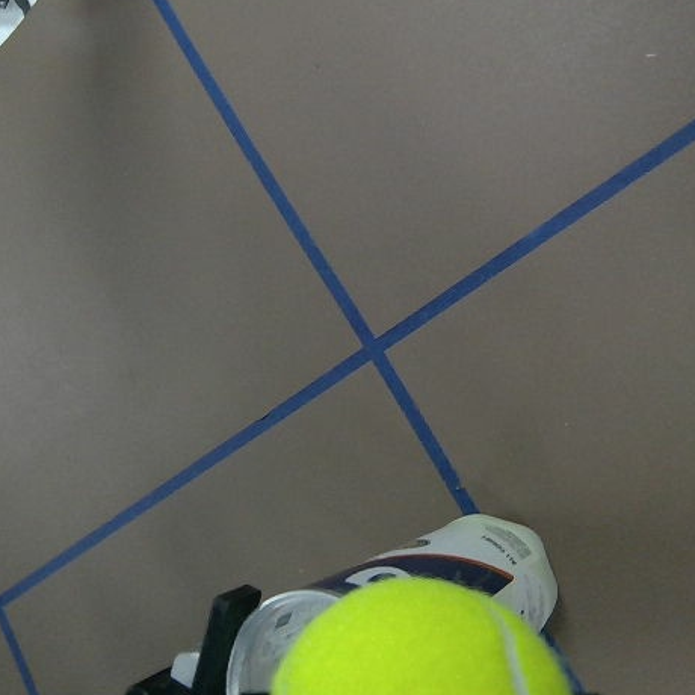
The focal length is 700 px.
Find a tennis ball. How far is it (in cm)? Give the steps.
Position in the image: (405, 642)
Opposite edges: (296, 642), (541, 642)
Apparent size = 541 − 296 = 245 px
Actual size ≈ 5.1 cm
Distance = focal length × actual size / apparent size = 700 × 5.1 / 245 = 14.6 cm
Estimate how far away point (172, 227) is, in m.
0.523
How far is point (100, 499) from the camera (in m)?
0.543
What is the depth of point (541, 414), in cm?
41.9
